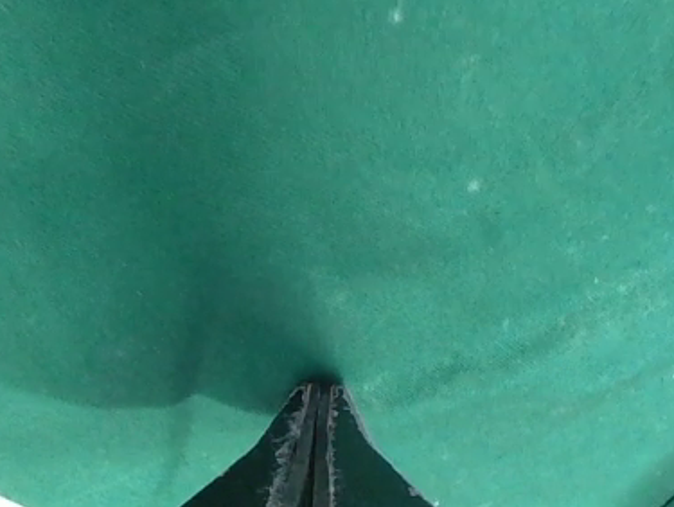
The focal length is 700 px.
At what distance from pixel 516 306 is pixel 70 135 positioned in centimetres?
8.7

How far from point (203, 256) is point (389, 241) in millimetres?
31

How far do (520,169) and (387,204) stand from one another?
0.022 m

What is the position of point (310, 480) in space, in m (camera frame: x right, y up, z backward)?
(-0.004, -0.030, -0.092)

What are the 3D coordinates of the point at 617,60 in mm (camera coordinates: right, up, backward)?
(41, 28, -101)

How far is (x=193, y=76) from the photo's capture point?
0.092 m

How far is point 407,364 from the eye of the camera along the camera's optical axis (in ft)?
0.479

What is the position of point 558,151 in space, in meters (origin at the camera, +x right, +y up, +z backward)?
(0.035, 0.016, -0.111)

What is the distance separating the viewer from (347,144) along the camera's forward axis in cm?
10.4

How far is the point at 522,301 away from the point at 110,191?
0.080 meters

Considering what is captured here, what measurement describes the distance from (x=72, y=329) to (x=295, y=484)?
0.053m

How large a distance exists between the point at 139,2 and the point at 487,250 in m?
0.071

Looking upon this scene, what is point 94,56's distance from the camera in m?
0.088

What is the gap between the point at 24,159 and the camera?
0.097m

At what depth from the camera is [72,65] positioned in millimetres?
89

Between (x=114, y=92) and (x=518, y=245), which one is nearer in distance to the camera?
(x=114, y=92)

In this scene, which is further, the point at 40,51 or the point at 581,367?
the point at 581,367

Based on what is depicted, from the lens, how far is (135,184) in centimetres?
10.3

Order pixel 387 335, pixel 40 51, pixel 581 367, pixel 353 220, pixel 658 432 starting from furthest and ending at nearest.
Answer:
pixel 658 432, pixel 581 367, pixel 387 335, pixel 353 220, pixel 40 51

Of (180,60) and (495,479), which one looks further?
(495,479)

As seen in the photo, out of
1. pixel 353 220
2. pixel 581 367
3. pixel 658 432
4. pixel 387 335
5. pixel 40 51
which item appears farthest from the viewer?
pixel 658 432

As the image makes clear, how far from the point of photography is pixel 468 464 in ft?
0.603

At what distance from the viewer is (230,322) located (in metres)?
0.128
